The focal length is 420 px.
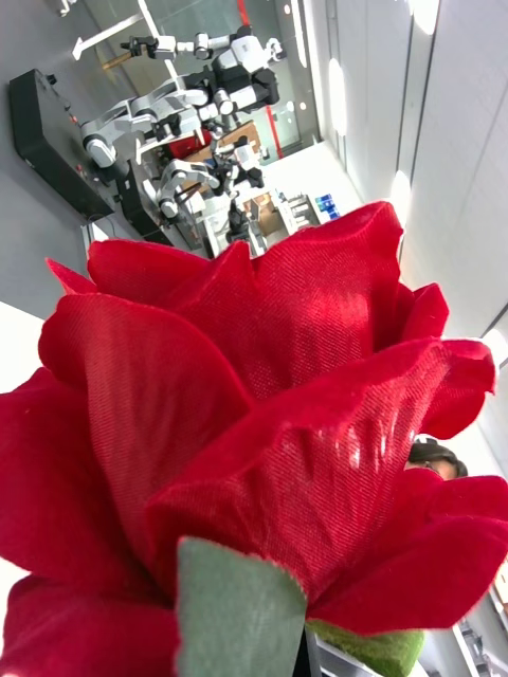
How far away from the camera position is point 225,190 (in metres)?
3.727

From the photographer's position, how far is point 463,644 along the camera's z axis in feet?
14.580

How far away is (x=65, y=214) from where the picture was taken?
2451mm

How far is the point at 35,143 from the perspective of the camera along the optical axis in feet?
7.025

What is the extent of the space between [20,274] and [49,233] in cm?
46.2

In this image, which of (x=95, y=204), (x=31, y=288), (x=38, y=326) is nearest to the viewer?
(x=38, y=326)

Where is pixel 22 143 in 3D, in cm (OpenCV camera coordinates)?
(-119.9, -102.6, 215.1)

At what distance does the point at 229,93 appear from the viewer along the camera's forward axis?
7.550 feet

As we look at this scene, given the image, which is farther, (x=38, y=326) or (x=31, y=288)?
(x=31, y=288)

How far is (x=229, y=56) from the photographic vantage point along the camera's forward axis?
2245 mm

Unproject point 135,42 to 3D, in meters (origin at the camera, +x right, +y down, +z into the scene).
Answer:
(-0.727, -1.863, 2.576)

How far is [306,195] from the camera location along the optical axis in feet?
20.667

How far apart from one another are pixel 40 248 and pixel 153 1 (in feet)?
14.031

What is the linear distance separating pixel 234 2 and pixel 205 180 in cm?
284.6

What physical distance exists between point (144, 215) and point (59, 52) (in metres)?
1.413

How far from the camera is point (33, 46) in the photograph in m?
2.808

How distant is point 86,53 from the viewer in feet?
13.266

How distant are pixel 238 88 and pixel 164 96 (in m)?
0.429

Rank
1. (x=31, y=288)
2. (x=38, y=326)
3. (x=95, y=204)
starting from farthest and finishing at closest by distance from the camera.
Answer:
1. (x=95, y=204)
2. (x=31, y=288)
3. (x=38, y=326)

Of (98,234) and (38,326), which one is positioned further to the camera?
(98,234)

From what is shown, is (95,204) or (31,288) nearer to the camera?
(31,288)

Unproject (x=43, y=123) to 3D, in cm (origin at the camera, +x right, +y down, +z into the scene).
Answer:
(-110.4, -114.8, 218.2)

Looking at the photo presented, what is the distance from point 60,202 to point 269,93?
1377 millimetres
